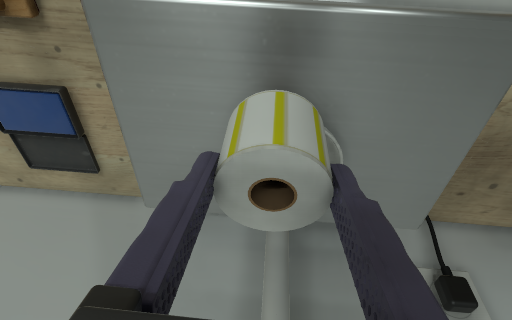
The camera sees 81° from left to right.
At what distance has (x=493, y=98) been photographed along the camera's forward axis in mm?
231

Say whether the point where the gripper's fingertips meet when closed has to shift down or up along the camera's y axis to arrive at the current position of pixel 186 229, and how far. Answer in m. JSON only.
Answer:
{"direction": "down", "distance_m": 0.017}

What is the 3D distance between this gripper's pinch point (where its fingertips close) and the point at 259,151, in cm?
3.8

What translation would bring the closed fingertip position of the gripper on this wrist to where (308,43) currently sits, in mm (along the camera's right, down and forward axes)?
(28, -90, 47)

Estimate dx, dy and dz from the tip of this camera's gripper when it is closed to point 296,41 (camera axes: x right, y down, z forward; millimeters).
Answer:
(19, -91, 47)

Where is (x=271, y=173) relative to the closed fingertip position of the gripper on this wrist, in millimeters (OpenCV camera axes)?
(-2, 0, -28)

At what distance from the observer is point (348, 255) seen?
11.4 centimetres

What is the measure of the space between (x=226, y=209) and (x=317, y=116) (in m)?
0.073

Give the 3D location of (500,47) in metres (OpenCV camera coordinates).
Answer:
(0.169, -0.078, 0.207)

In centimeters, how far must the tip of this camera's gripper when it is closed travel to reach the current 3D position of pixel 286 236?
20.5

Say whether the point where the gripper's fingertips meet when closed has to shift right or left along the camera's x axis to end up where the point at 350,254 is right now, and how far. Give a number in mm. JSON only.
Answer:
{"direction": "right", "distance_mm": 26}

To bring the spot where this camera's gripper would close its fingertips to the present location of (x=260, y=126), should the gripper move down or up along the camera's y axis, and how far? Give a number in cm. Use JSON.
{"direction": "up", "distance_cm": 2.3}

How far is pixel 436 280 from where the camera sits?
0.390 m

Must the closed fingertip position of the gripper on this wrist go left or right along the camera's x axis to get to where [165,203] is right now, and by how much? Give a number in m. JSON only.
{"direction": "left", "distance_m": 0.044}

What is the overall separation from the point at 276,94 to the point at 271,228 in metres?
0.075

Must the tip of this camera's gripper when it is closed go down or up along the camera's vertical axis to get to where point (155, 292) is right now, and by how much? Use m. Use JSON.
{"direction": "down", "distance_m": 0.027}

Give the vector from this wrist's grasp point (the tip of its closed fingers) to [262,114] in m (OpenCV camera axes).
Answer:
(-0.006, -0.030, -0.015)

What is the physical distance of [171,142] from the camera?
284 mm

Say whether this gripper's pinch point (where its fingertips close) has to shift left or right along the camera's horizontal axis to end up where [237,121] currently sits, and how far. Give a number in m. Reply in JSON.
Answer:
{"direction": "left", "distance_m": 0.020}

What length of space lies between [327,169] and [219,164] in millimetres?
51
